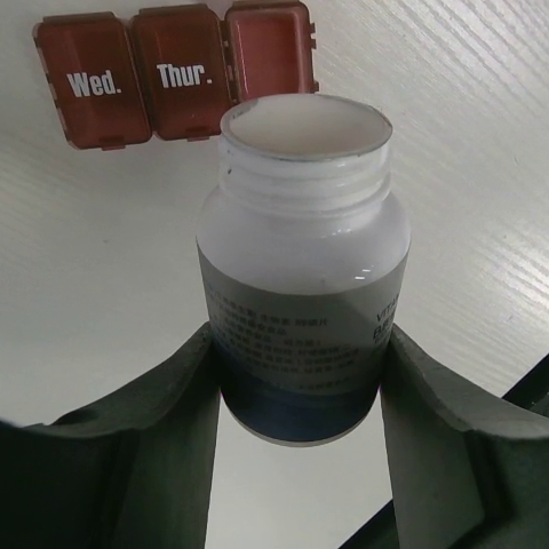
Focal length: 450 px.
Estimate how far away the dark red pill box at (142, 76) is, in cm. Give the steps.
Actual size ≈ 8.4 cm
Edges: (50, 85), (311, 60)
Apparent size = √((311 - 50)² + (85 - 60)²) = 262 px
Depth = focal length · actual size / apparent size = 450 · 8.4 / 262 = 14.4 cm
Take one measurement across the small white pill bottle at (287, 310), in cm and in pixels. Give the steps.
Actual size ≈ 9.1 cm
Edges: (261, 434), (333, 97)
Apparent size = √((333 - 261)² + (434 - 97)²) = 345 px
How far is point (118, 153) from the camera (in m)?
0.174
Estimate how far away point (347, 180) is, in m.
0.084
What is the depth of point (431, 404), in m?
0.082
